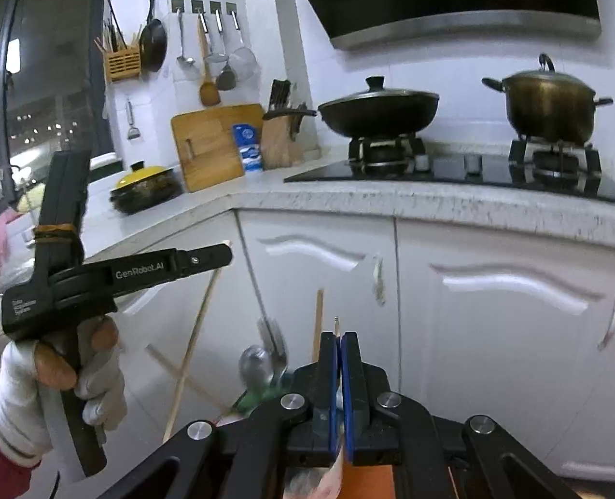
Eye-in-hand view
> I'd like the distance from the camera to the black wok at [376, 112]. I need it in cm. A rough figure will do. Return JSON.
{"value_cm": 61}
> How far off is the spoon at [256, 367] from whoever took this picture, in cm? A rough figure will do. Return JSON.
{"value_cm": 28}
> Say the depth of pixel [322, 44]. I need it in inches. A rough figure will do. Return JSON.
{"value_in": 39}
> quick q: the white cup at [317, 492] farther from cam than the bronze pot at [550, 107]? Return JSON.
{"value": false}
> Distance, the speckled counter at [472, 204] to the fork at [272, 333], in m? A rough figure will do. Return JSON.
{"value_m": 0.31}
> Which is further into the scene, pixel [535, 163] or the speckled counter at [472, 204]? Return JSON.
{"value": "pixel [535, 163]"}
